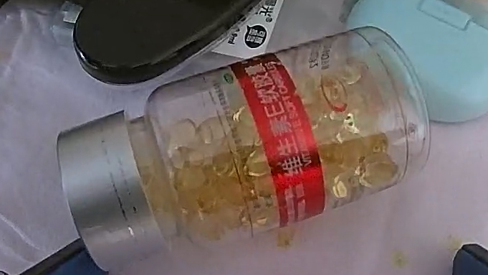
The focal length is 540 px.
[request] Is the container at pixel (246, 149) too wide to be grasped by fingers that can open only to 20 mm? Return a boolean.
[reply] true
[request] Versus the pale blue round case at pixel (456, 46), is the container at pixel (246, 149) further right or further left in the image?
[reply] left
[request] The pale blue round case at pixel (456, 46) doesn't move. Which direction in the frame, up or down, does the container at pixel (246, 149) have to travel to reach it?
[reply] up
